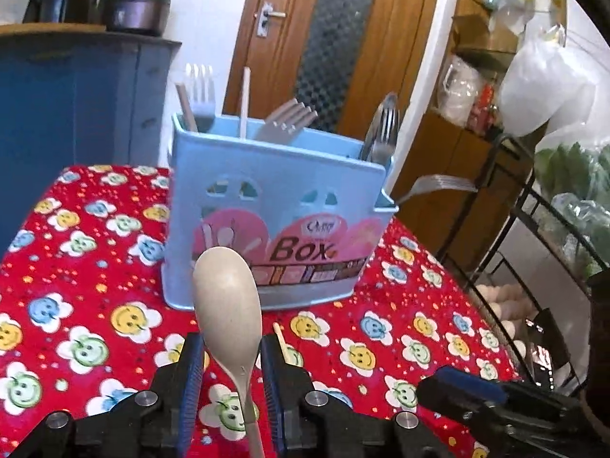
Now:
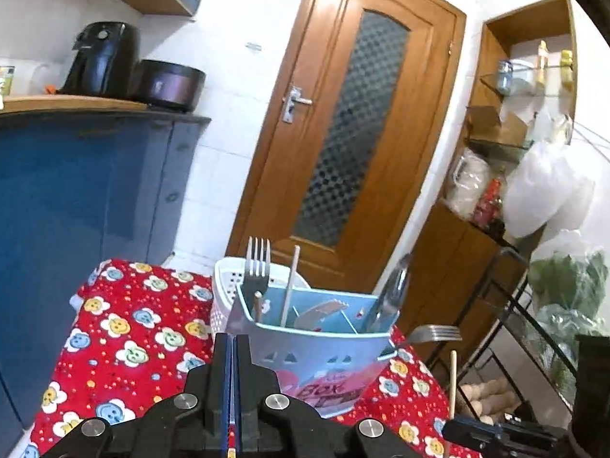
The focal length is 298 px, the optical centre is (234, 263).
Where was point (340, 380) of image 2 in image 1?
[327, 232]
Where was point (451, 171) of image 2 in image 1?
[441, 79]
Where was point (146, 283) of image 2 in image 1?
[103, 179]
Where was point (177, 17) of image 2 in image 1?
out of view
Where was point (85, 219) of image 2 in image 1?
[50, 145]
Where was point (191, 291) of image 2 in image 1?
[154, 181]
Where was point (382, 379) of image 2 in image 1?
[385, 264]
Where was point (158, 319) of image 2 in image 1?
[112, 208]
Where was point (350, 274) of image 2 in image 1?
hidden
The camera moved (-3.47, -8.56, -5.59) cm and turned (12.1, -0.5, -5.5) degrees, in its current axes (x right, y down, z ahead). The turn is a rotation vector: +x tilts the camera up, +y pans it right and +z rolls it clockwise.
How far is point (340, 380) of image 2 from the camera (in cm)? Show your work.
Same point in image 1: (327, 232)
Lens distortion: too large to triangulate
Estimated depth ~ 26.4 cm
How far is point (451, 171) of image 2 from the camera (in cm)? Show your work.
Same point in image 1: (441, 79)
Lens distortion: too large to triangulate
Estimated depth ~ 107.1 cm
